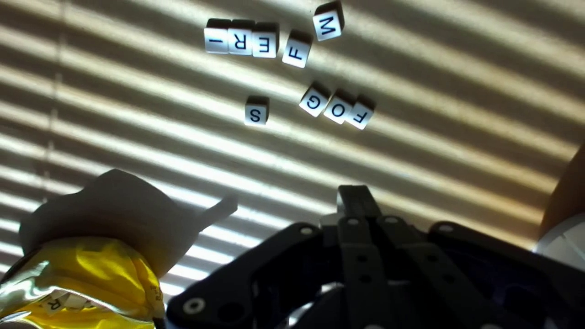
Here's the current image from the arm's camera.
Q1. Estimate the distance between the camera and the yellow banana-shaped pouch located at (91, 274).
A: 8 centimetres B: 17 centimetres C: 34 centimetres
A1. C

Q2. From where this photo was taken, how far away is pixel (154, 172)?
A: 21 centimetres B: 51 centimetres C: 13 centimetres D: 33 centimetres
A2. D

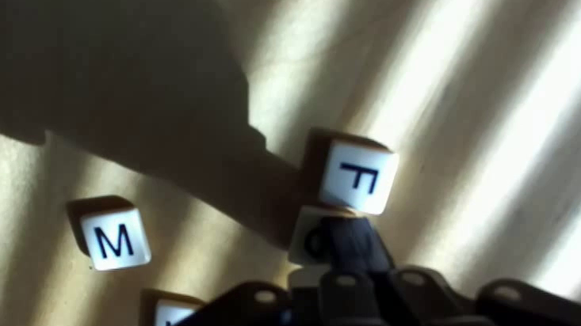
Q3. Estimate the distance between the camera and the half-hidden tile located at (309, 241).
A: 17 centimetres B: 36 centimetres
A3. A

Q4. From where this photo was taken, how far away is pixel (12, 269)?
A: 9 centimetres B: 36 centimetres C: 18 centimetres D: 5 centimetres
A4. C

